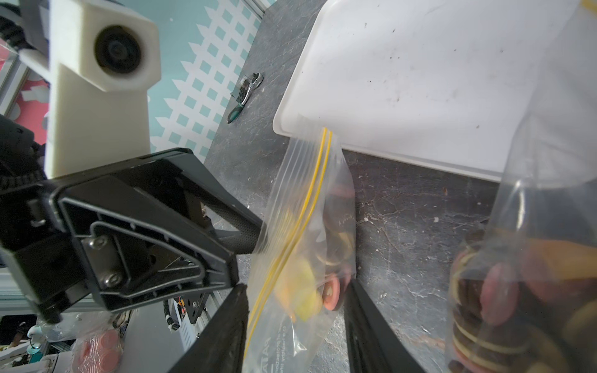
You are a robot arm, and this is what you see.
<question>The white tray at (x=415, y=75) - up or down from the gripper's centerline in the wrist image?</question>
<answer>Up</answer>
<question>How far do I need to slide sideways to line up with the ziploc bag at (x=521, y=285)?</question>
<answer>4.4 inches right</answer>
<question>The white tray - right of the hand or not?</question>
<answer>Yes</answer>
<question>Is the white tray beyond where the jaws end up after a 10 inches advance along their pointing direction?</question>
<answer>No</answer>
<question>Along the tool's pointing axis, how far past the tip is the ziploc bag at (x=521, y=285)?</question>
<answer>About 0.4 inches</answer>
